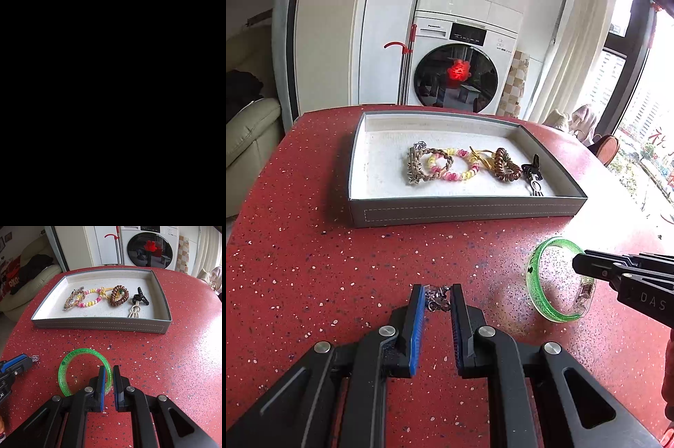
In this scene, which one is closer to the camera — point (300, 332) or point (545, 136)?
point (300, 332)

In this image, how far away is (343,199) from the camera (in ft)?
0.684

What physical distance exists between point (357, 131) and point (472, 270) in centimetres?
22.2

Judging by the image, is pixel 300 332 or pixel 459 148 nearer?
pixel 300 332

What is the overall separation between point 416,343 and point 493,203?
0.523 ft

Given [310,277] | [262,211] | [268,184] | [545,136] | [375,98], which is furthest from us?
[375,98]

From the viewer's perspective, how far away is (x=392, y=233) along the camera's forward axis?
7.58 inches

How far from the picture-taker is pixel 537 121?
1.173 m

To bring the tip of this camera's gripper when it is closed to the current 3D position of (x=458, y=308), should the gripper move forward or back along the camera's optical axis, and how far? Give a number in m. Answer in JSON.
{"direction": "back", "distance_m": 0.036}

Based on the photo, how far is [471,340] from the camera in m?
0.072

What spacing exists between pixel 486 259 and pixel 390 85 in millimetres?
1224

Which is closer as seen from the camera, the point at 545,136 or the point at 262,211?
the point at 262,211

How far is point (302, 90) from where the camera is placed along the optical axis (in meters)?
0.633

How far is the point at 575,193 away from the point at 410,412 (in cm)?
31.9

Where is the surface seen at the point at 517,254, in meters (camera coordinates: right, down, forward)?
(0.069, 0.030, 0.207)

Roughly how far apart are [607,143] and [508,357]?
996mm

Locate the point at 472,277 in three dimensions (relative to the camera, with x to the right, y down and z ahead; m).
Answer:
(0.020, 0.046, 0.180)

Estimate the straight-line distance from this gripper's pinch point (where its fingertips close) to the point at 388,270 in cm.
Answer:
5.8

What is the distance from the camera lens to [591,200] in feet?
1.061

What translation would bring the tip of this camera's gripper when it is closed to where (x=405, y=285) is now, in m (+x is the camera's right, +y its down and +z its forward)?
(-0.028, 0.007, 0.034)

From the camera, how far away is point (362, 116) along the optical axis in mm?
272

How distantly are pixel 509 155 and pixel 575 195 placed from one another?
0.128 metres

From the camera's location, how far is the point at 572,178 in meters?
0.274

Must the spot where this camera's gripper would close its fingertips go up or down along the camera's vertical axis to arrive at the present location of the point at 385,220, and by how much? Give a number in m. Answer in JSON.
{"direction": "up", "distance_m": 0.045}

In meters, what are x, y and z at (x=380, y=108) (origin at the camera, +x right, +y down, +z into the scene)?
(-0.142, -0.245, 0.386)

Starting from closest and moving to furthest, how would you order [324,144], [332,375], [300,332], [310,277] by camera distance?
[332,375], [300,332], [310,277], [324,144]

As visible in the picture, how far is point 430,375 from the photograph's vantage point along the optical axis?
121mm
